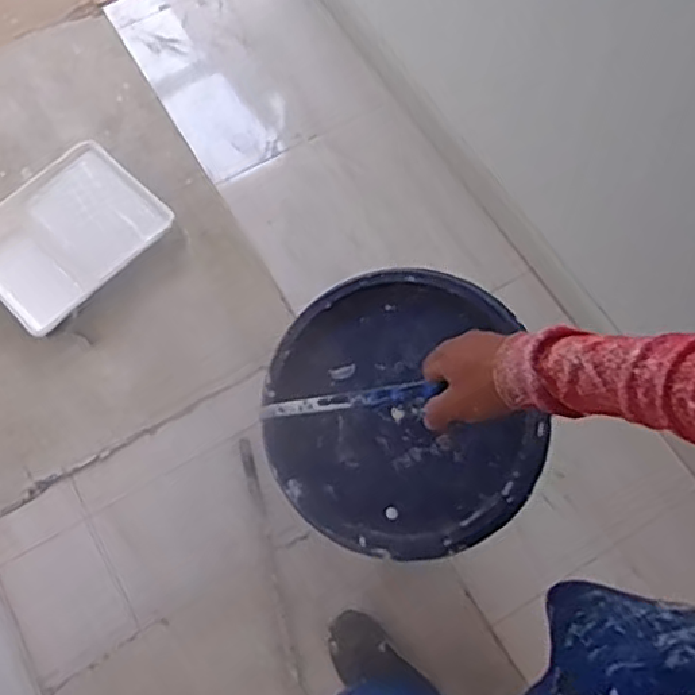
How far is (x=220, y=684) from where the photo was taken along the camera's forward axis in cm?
124.6

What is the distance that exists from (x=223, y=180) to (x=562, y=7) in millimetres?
731

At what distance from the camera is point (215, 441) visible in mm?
1390

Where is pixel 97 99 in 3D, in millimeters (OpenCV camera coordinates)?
(-554, -552, 1627)

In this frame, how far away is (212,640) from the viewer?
1267 millimetres

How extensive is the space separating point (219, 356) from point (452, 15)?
77.9 cm

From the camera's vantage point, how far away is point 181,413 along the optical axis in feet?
4.624

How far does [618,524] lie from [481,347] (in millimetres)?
905

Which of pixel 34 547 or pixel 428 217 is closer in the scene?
pixel 34 547

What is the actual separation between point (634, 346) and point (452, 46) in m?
1.110

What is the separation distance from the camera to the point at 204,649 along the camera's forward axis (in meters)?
1.260

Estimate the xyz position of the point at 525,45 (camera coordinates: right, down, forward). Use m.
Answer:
(0.310, -0.528, 1.335)

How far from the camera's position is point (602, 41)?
1.187m

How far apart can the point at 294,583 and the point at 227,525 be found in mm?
149

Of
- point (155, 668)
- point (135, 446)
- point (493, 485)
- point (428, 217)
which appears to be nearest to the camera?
point (493, 485)

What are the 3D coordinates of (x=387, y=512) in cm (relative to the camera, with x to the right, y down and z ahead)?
(4.1, 17.3, 83.3)

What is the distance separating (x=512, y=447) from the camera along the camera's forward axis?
809mm

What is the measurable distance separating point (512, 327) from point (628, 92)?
0.553 m

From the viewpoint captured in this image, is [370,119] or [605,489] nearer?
[605,489]

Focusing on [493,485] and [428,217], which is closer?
[493,485]

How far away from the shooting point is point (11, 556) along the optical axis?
1270 mm

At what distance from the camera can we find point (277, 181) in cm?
160.0

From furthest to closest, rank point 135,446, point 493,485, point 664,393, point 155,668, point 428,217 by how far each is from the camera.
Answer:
point 428,217 → point 135,446 → point 155,668 → point 493,485 → point 664,393
